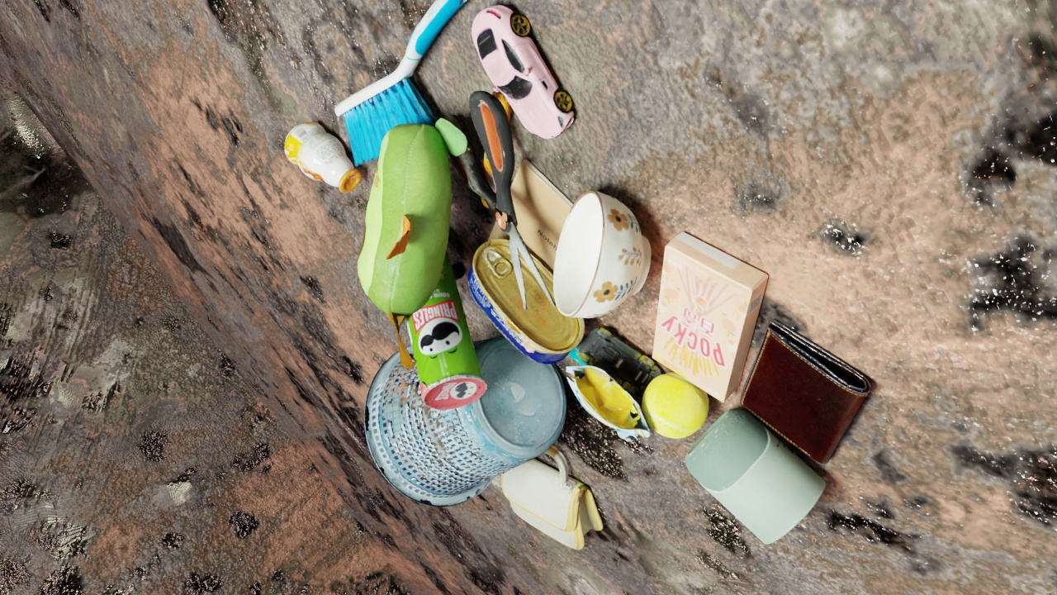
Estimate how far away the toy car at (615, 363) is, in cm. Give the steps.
Opposite edges: (582, 340), (650, 381)
Physical span ~ 8.4 cm
Apparent span = sqrt((650 - 582)**2 + (381 - 340)**2) = 79 px
Focal length ~ 760 px
Distance from the camera = focal length * physical span / apparent span = 760 * 8.4 / 79 = 80.8 cm
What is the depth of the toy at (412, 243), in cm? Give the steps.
Opposite edges: (453, 124), (406, 368)
Physical span ~ 25.3 cm
Apparent span = sqrt((453 - 406)**2 + (368 - 124)**2) = 248 px
Distance from the camera = focal length * physical span / apparent span = 760 * 25.3 / 248 = 77.5 cm
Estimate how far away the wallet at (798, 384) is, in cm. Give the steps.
Opposite edges: (754, 364), (851, 424)
Physical span ~ 9.9 cm
Apparent span = sqrt((851 - 754)**2 + (424 - 364)**2) = 114 px
Distance from the camera = focal length * physical span / apparent span = 760 * 9.9 / 114 = 66.0 cm
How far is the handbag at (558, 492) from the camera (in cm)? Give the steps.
Opposite edges: (518, 465), (584, 547)
Physical span ~ 15.9 cm
Apparent span = sqrt((584 - 518)**2 + (547 - 465)**2) = 105 px
Distance from the camera = focal length * physical span / apparent span = 760 * 15.9 / 105 = 115.1 cm
